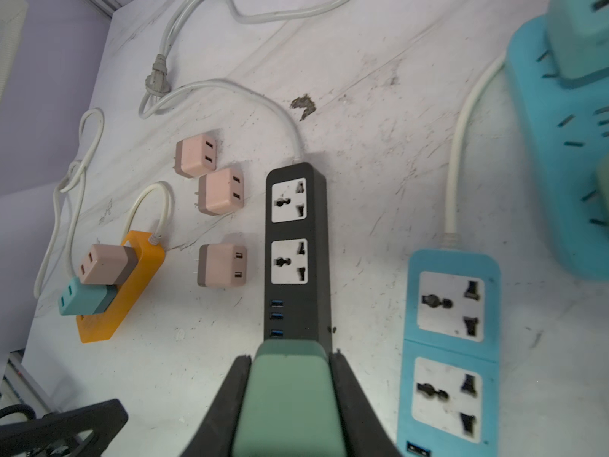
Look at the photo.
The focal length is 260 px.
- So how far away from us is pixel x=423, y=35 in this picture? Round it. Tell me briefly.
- Looks like 23 cm.
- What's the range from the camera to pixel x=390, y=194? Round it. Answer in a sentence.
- The depth is 22 cm.
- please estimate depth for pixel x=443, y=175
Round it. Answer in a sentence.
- That's 21 cm.
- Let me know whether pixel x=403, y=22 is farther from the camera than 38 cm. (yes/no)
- No
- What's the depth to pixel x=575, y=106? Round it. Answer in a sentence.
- I'd say 15 cm.
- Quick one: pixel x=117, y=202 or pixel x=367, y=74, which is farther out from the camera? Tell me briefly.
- Looks like pixel x=117, y=202.
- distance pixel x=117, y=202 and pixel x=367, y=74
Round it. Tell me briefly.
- Looks like 41 cm.
